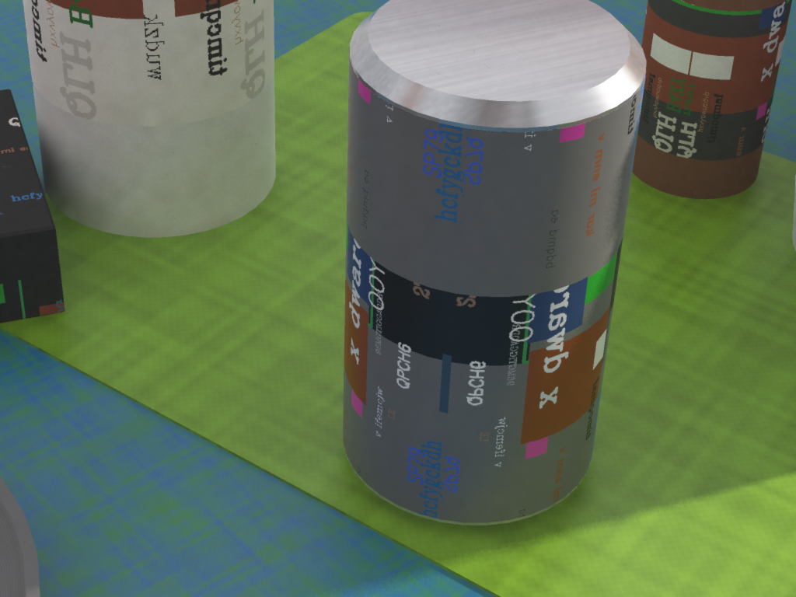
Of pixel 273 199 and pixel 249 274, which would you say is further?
pixel 273 199

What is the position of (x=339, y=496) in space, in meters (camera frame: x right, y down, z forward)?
(-0.015, 0.051, 0.414)

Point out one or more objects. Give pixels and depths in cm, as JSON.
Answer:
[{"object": "can", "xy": [483, 248], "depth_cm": 35.1}]

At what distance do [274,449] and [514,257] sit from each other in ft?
0.35

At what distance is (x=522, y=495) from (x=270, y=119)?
0.562 ft

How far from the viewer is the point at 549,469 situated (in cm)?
39.7

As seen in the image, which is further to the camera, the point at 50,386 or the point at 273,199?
the point at 273,199

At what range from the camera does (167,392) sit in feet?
1.46

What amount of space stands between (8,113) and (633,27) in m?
0.26

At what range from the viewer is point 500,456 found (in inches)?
15.27

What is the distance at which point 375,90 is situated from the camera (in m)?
0.34

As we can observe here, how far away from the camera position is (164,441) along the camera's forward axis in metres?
0.43

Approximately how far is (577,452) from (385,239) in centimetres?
8.2

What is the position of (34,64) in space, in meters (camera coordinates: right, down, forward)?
(-0.110, -0.071, 0.489)

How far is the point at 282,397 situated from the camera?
17.48 inches

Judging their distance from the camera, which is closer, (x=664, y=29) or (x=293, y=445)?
(x=293, y=445)

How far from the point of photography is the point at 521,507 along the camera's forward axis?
1.314 ft

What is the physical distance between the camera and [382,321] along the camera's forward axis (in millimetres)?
376
